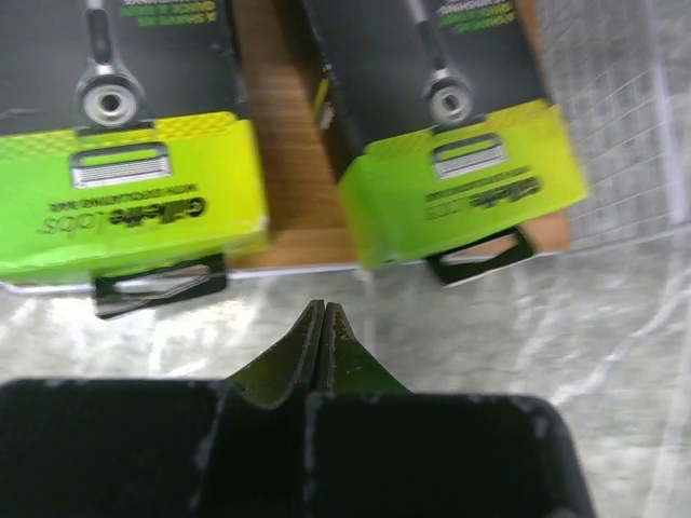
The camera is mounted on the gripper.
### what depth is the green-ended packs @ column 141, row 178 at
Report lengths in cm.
Approximately 15 centimeters

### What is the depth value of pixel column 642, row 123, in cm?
Approximately 28 centimeters

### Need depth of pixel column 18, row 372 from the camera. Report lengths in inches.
Approximately 8 inches

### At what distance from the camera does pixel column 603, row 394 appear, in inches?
Approximately 10 inches

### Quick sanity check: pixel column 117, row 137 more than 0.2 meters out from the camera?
No

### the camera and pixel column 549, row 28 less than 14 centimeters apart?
No

